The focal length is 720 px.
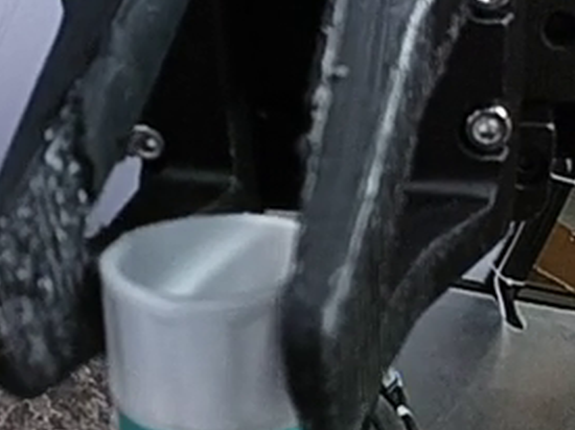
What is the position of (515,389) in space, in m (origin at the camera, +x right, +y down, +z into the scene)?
(0.210, 0.162, 0.628)

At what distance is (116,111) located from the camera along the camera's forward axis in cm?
7.2

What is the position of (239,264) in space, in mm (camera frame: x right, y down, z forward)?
(-4, 5, 66)

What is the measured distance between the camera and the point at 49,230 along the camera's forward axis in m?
0.063

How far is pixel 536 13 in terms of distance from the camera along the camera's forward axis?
0.361ft

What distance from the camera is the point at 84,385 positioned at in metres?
0.479

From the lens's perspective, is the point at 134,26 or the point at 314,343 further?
the point at 134,26

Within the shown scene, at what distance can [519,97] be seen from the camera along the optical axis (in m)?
0.105

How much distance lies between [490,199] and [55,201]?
6.4 cm

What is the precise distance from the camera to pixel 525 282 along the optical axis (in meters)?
0.811

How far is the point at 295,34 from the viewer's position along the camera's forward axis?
4.23 inches

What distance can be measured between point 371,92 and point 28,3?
1.983 feet

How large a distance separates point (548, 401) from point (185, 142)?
604 millimetres

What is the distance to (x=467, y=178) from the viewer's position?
0.104m

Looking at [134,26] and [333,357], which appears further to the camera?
[134,26]

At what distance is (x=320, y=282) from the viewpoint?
0.178ft

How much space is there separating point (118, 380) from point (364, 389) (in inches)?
0.92

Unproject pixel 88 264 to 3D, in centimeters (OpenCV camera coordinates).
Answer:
(-1.9, 0.5, 6.9)

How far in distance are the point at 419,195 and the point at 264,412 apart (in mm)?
49

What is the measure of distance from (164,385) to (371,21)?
3.9 centimetres
